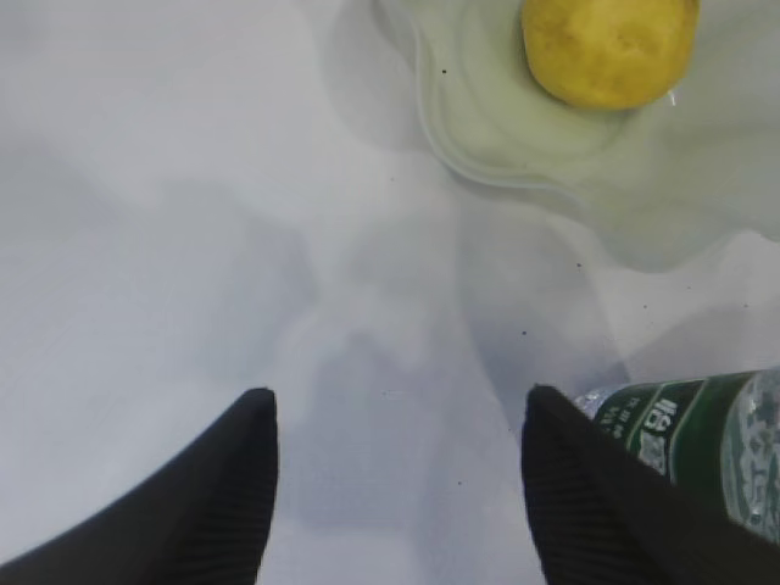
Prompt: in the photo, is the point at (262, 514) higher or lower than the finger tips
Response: lower

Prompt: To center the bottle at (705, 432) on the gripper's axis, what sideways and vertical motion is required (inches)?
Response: right by 3.1; down by 0.8

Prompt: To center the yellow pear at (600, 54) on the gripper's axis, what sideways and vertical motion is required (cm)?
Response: right by 7.3; up by 6.8

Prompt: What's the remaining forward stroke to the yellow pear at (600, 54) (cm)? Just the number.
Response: 13.2

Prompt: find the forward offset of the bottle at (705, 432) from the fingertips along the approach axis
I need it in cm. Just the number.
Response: 3.0

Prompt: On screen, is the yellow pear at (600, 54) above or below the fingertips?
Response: above

